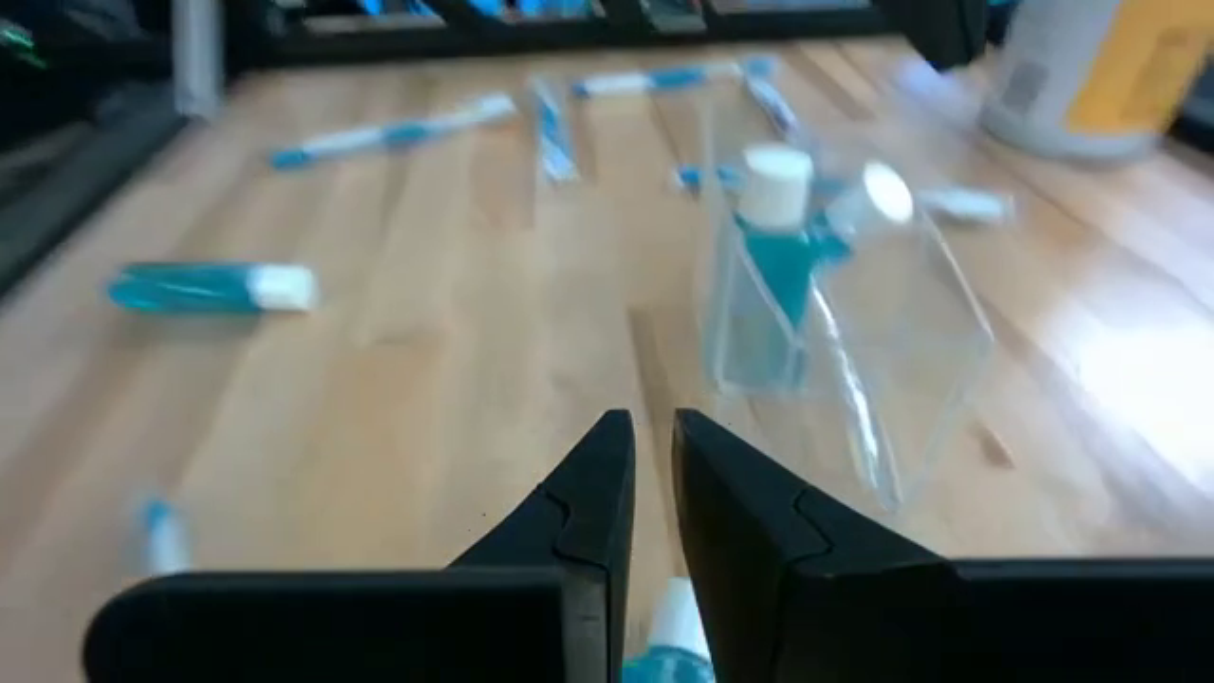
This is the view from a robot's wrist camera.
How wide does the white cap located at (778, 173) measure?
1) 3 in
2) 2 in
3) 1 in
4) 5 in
3
